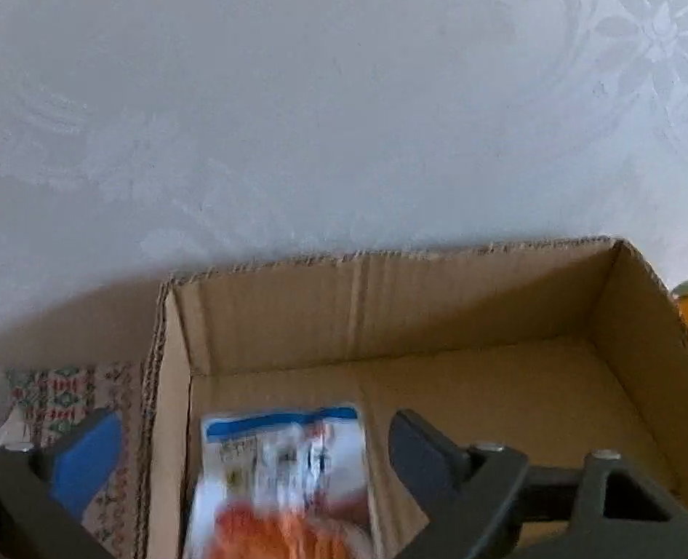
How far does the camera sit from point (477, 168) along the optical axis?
0.800ft

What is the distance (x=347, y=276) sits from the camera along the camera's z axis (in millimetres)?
252

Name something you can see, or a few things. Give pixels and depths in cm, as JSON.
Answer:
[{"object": "cardboard box", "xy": [408, 304], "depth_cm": 26.9}, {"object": "fish snack packet", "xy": [280, 484], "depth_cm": 21.2}]

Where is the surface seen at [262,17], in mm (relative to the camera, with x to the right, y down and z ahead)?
(-27, -97, 180)

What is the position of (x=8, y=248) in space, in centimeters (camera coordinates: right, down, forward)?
(-15.5, -1.5, 21.5)

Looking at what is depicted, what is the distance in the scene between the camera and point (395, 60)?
0.665ft

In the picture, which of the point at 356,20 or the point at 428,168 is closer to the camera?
the point at 356,20

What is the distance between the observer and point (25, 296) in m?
0.234

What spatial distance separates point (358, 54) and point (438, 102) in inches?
1.65

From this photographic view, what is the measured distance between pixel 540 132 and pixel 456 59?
2.37 inches

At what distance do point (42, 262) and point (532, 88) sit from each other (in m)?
0.242

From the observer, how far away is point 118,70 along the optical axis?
179mm

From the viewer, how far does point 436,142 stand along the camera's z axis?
231mm

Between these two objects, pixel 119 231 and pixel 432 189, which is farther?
pixel 432 189

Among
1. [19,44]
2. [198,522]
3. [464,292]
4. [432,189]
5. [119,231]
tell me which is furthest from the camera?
[464,292]

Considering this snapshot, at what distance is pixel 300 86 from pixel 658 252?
0.260 meters

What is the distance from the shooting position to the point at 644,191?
10.90 inches

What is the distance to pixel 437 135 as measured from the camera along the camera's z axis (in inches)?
9.00
